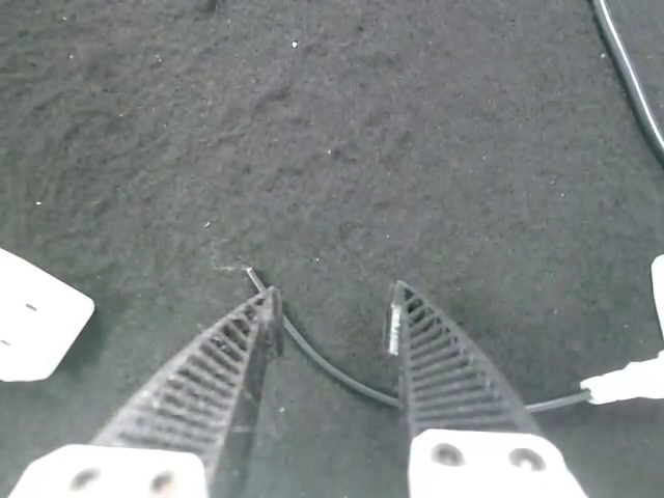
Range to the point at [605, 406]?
15.8 centimeters.

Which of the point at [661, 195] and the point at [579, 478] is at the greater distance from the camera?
The point at [661, 195].

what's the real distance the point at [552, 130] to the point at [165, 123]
14.5 centimeters.

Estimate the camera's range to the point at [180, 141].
17.3 centimeters.

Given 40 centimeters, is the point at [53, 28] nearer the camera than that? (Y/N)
Y.

